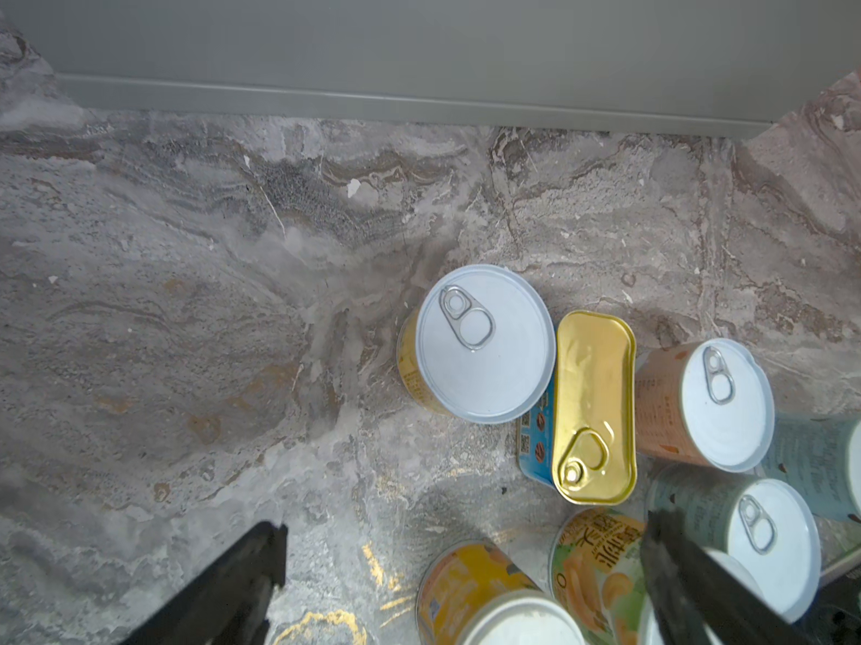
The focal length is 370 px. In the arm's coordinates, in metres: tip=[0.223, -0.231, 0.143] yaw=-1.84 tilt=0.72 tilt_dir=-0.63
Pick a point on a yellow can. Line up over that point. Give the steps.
Yellow can: pixel (484, 341)
Spot straight below the gripper: (389, 465)
Offset right in the picture ≈ 0.037 m
Offset up in the picture ≈ 0.061 m
Picture right, in the arm's axes = (cos(yaw), sin(yaw)) = (cos(-1.84), sin(-1.84)) = (-0.266, -0.964)
Picture up, in the arm's axes = (-sin(yaw), cos(yaw)) = (0.964, -0.266)
Move = offset right · picture right + offset up · picture up = 0.037 · (-0.266, -0.964) + 0.061 · (0.964, -0.266) = (0.049, -0.052) m
Goal = tip + move = (0.223, -0.231) + (0.049, -0.052) = (0.272, -0.283) m
Length of the move = √(0.049² + (-0.052)²) = 0.071 m
Lined up before the move (within 0.02 m)? 0.071 ≥ 0.02, so no
